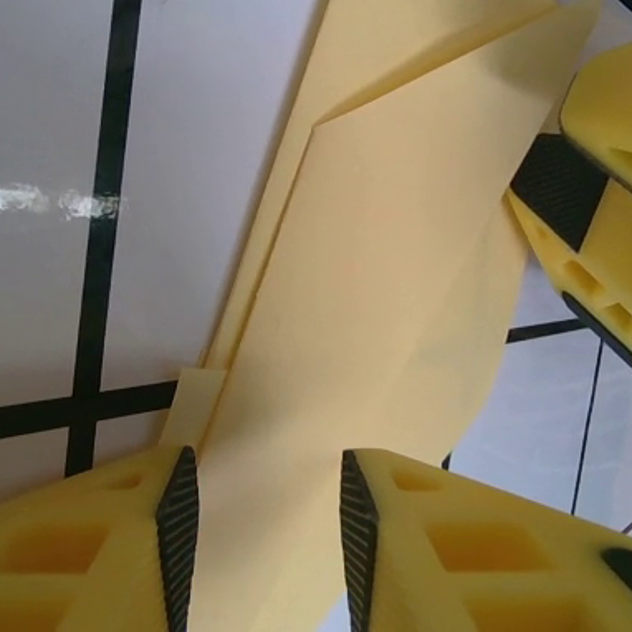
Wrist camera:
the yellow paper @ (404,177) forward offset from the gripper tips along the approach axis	5 cm
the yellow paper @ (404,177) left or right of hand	Right
